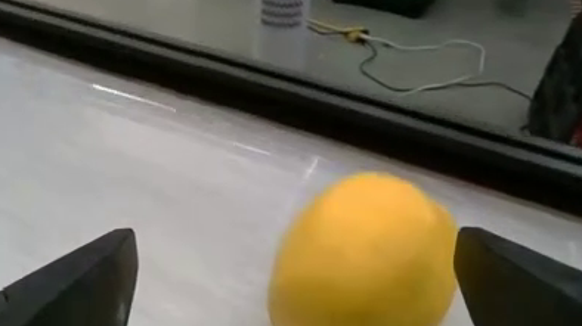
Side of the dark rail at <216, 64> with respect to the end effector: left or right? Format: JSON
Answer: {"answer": "left"}
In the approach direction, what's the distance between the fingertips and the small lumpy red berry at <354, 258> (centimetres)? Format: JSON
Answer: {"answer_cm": null}
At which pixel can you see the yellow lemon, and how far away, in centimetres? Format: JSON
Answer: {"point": [367, 269], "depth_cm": 12.6}
